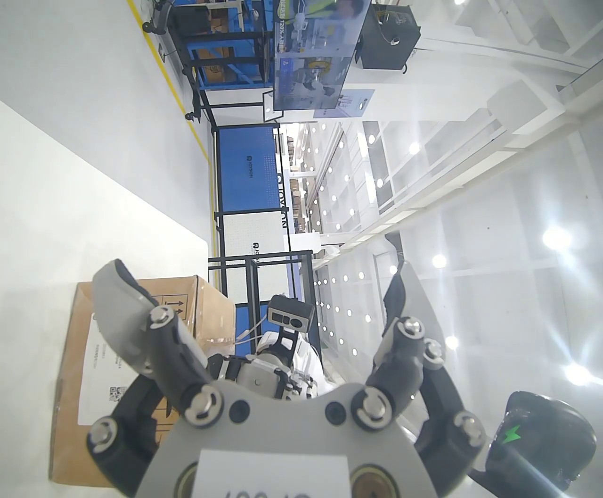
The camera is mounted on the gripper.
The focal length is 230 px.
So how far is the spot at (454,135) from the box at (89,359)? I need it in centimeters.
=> approximately 579.2cm
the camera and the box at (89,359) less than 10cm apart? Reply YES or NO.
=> NO
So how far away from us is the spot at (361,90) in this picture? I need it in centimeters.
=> approximately 309.0cm
